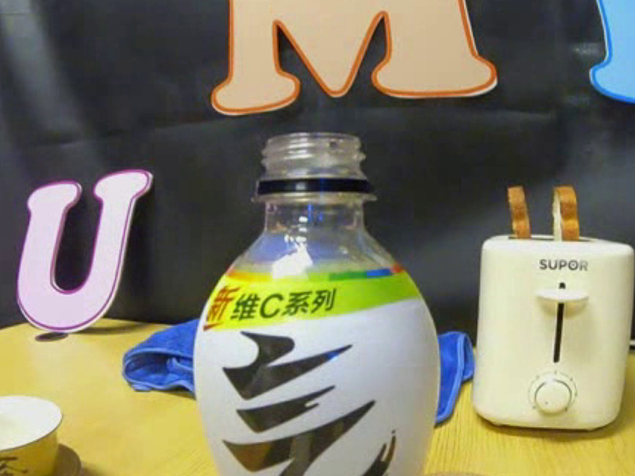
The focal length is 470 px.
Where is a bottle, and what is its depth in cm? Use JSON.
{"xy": [314, 345], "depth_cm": 10.2}
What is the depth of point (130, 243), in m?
0.77
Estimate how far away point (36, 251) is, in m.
0.77
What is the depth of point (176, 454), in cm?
34.2
